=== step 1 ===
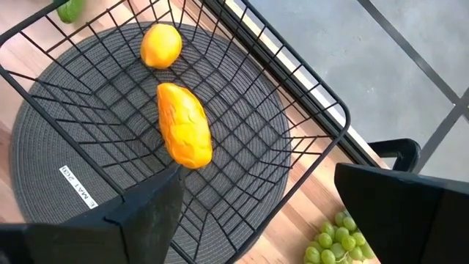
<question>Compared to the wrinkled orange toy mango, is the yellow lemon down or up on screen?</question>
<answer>up</answer>
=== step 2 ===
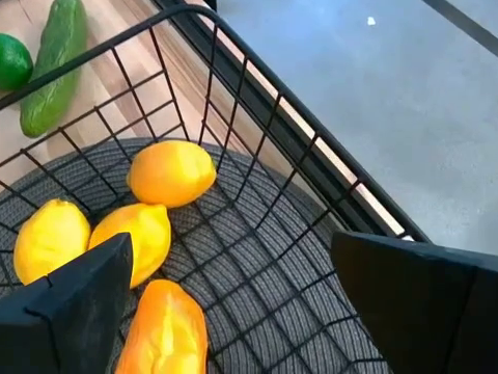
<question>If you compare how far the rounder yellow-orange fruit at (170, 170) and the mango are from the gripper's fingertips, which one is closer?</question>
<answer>mango</answer>
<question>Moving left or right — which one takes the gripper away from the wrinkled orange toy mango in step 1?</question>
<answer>right</answer>
